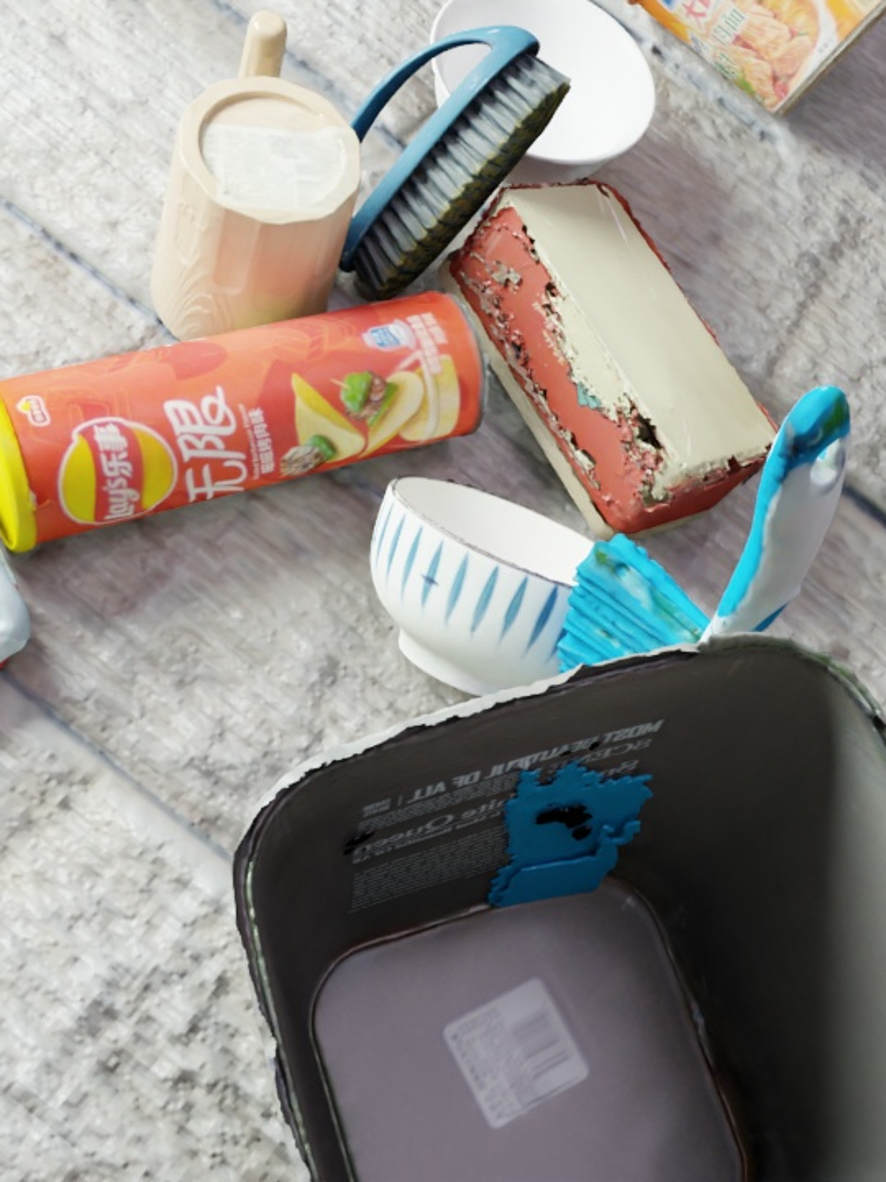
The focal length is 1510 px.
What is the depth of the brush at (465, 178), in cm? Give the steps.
Edge pixels: (537, 38), (341, 270)
Physical size parallel to the image plane ~ 14.2 cm
Size in the image = sqrt((537 - 341)**2 + (270 - 38)**2) = 304 px
Depth = focal length * physical size / size in the image = 1510 * 14.2 / 304 = 70.5 cm
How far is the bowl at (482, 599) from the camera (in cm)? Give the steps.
Edge pixels: (370, 551), (569, 608)
Physical size parallel to the image plane ~ 8.8 cm
Size in the image = sqrt((569 - 370)**2 + (608 - 551)**2) = 207 px
Depth = focal length * physical size / size in the image = 1510 * 8.8 / 207 = 64.2 cm
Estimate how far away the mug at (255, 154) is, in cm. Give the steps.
Edge pixels: (268, 10), (203, 337)
Physical size parallel to the image plane ~ 15.1 cm
Size in the image = sqrt((268 - 203)**2 + (337 - 10)**2) = 333 px
Depth = focal length * physical size / size in the image = 1510 * 15.1 / 333 = 68.5 cm
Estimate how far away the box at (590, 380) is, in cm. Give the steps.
Edge pixels: (500, 191), (709, 509)
Physical size parallel to the image plane ~ 17.8 cm
Size in the image = sqrt((709 - 500)**2 + (509 - 191)**2) = 381 px
Depth = focal length * physical size / size in the image = 1510 * 17.8 / 381 = 70.5 cm
